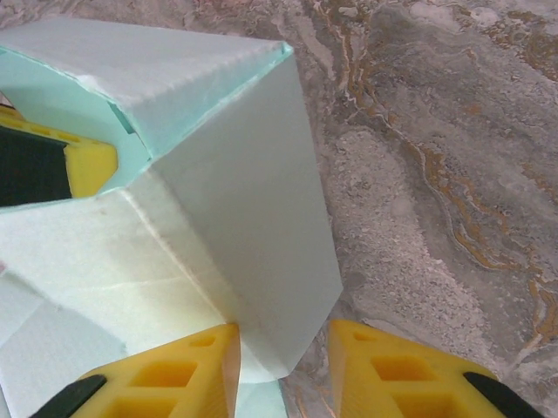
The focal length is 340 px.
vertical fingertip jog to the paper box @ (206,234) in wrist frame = 1.3 in up
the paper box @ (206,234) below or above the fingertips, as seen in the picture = above
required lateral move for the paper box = left
